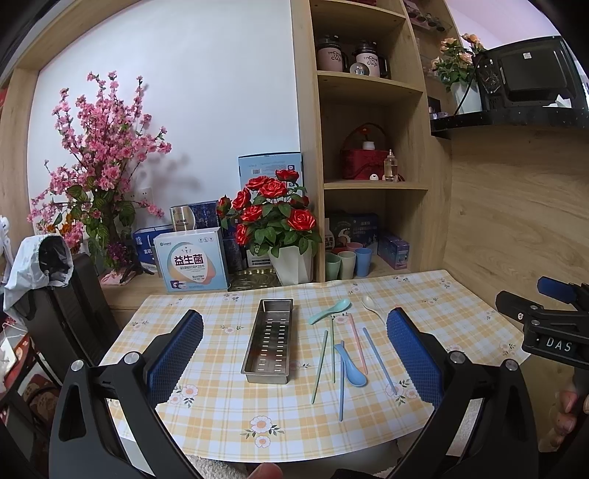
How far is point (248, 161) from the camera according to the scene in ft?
2.946

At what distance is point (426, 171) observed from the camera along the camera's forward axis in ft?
2.298

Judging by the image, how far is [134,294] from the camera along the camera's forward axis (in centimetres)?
80.1

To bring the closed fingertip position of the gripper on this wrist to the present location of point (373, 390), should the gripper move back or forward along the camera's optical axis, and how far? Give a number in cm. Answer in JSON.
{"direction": "forward", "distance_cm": 23.3}

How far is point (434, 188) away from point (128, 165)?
1.387m

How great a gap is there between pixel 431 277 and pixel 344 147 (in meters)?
0.656

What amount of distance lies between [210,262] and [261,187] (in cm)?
36.8

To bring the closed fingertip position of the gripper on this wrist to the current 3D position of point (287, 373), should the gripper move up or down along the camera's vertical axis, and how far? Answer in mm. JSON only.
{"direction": "down", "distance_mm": 214}

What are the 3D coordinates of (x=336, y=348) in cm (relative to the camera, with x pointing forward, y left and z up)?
(47.9, -10.0, -23.7)

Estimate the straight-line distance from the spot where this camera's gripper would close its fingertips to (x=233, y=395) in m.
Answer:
0.378

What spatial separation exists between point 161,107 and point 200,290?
90.3 centimetres

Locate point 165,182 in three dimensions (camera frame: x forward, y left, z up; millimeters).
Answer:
(964, 630, 310)

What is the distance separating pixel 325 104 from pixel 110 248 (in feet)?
4.106

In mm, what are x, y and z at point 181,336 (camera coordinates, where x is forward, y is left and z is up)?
(86, 50, -41)

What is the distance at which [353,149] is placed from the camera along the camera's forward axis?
86.0 centimetres

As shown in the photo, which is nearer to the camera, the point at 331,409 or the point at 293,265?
the point at 331,409

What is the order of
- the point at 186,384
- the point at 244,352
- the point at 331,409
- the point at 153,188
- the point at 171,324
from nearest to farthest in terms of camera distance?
the point at 331,409 → the point at 186,384 → the point at 244,352 → the point at 171,324 → the point at 153,188

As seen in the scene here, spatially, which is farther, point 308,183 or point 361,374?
point 308,183

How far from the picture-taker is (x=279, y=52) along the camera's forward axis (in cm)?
80.2

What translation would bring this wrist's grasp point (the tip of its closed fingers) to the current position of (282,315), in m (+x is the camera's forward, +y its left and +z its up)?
(0.505, 0.031, -0.171)

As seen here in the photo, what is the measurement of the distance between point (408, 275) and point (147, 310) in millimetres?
972

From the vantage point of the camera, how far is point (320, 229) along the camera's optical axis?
0.714 metres

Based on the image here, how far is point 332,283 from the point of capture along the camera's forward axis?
0.782 meters

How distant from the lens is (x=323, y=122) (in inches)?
35.94

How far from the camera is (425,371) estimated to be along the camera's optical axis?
6.9 cm

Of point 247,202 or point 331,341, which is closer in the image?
point 331,341

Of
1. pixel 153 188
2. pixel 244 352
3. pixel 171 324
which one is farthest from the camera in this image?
pixel 153 188
